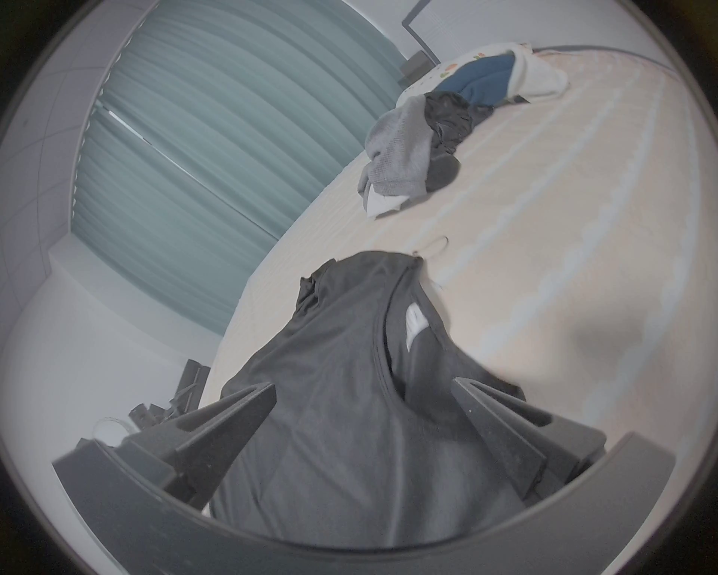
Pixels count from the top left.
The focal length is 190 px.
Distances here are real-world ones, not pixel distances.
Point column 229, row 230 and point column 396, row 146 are 1697mm apart.
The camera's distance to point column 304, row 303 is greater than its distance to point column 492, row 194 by 160mm.
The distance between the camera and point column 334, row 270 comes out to 296mm.
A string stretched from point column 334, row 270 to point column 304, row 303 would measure 93mm.
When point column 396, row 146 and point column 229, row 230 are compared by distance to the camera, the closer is point column 396, row 146.
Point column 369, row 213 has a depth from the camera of 337mm.
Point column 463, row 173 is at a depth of 237mm.
